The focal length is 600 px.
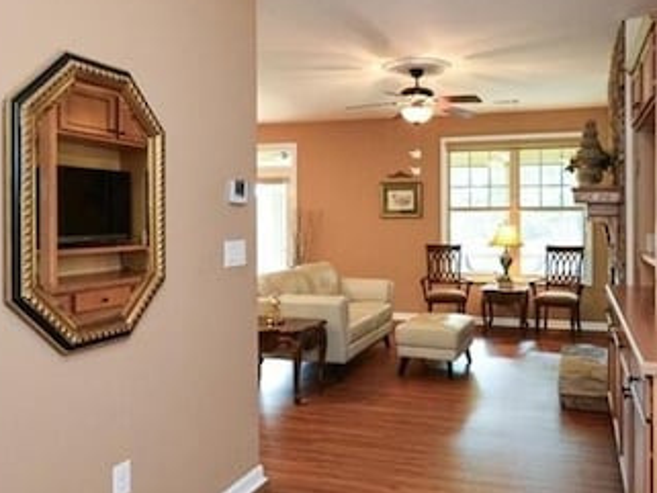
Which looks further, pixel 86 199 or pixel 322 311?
pixel 322 311

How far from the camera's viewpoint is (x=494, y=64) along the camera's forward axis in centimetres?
507

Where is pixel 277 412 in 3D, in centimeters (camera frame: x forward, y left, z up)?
(428, 33, -116)

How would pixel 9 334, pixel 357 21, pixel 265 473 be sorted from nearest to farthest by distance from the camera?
pixel 9 334
pixel 265 473
pixel 357 21

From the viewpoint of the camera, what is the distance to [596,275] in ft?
22.9

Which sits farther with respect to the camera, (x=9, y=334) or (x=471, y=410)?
(x=471, y=410)

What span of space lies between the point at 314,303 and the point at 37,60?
131 inches

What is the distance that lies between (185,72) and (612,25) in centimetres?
303

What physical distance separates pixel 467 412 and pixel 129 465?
2511 mm

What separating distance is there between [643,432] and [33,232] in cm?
206

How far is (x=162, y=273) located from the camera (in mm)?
2447

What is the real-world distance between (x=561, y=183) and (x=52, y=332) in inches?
252

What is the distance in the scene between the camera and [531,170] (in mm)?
7262

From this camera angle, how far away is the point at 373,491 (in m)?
2.97

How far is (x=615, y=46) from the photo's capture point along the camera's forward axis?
14.2 feet

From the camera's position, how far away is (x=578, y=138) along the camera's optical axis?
6942 mm

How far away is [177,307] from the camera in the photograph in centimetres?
256

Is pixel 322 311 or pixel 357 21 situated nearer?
pixel 357 21

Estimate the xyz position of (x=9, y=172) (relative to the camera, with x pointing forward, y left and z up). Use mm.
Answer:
(1846, 904, 212)

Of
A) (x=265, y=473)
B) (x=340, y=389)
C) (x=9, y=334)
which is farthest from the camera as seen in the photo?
(x=340, y=389)

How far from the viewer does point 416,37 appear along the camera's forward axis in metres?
4.37

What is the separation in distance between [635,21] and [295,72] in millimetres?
2887

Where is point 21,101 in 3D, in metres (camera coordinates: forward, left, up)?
(1.87, 0.88, 0.42)
